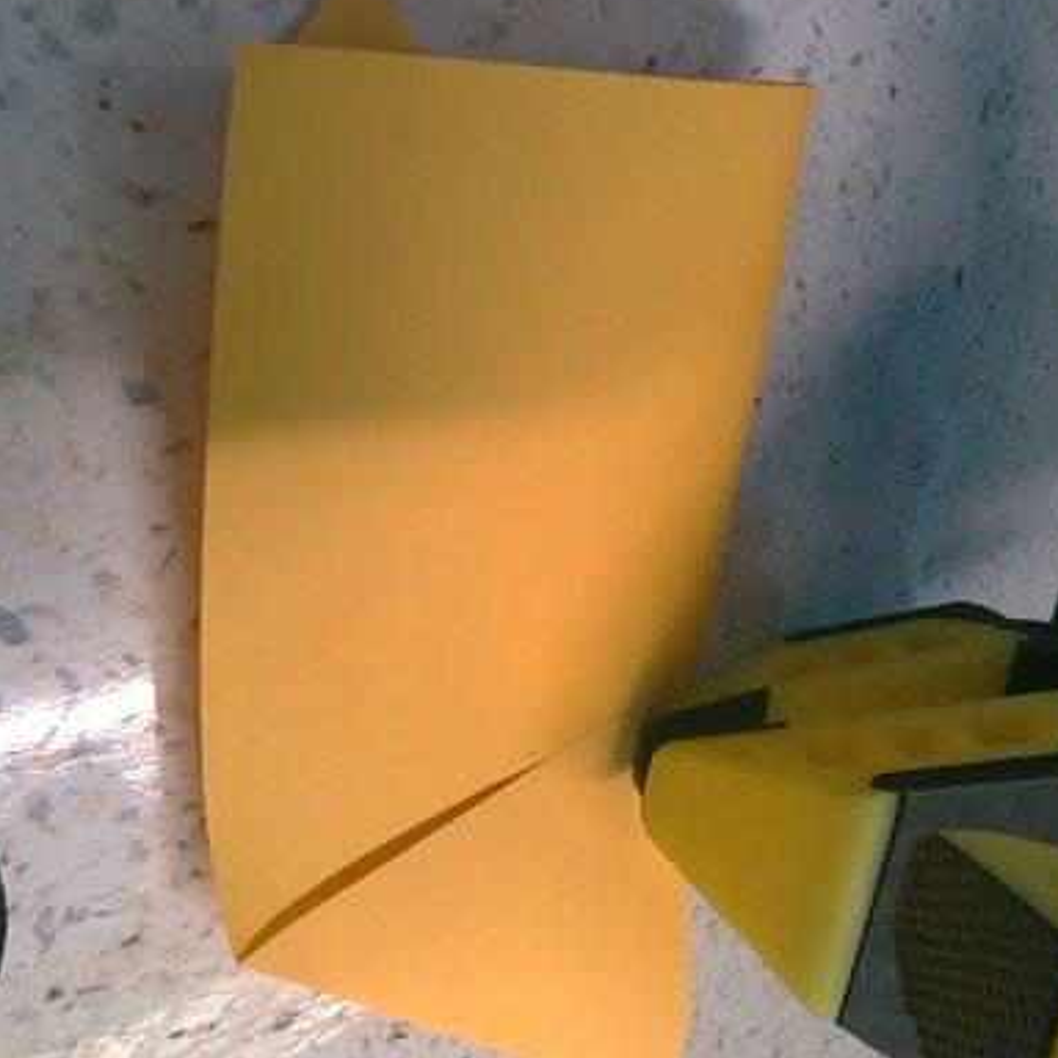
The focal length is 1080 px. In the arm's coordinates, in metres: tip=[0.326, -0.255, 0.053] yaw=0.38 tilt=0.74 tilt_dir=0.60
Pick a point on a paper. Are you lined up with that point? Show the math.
Paper: pixel (487, 515)
Going straight down, the gripper lands at: (212, 703)
Error right in the image ≈ 0.041 m
Error up in the image ≈ 0.013 m
Image right, in the arm's axes = (cos(yaw), sin(yaw)) = (cos(0.38), sin(0.38)) = (0.929, 0.371)
Image up, in the arm's axes = (-sin(yaw), cos(yaw)) = (-0.371, 0.929)
Move = error right * image right + error up * image up = 0.041 * (0.929, 0.371) + 0.013 * (-0.371, 0.929) = (0.033, 0.027) m
Goal = tip + move = (0.326, -0.255) + (0.033, 0.027) = (0.359, -0.228) m
Distance to move = sqrt(0.033^2 + 0.027^2) = 0.043 m
Lined up (within 0.02 m)? 0.043 >= 0.02, so no
